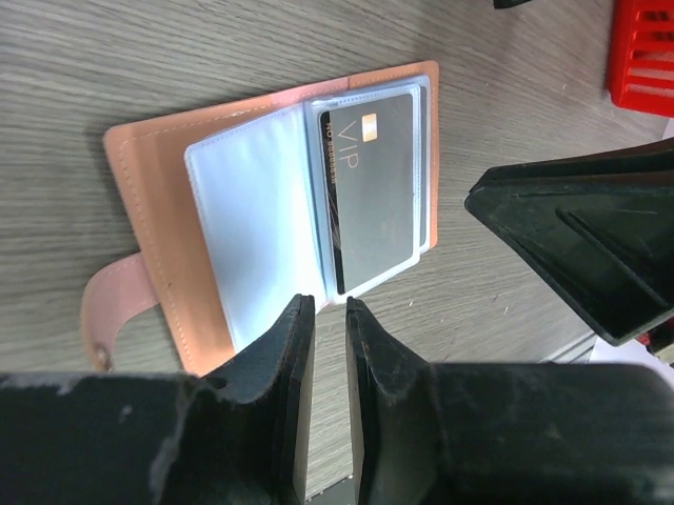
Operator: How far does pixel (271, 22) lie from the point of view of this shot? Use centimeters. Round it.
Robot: ~15 centimeters
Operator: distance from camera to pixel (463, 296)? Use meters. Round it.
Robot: ~0.32 meters
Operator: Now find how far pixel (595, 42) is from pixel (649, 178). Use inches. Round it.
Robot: ~10 inches
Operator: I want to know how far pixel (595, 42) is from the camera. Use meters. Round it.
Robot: ~0.32 meters
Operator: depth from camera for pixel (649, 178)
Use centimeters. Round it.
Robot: ~14 centimeters
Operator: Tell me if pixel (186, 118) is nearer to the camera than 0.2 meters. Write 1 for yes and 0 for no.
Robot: 1
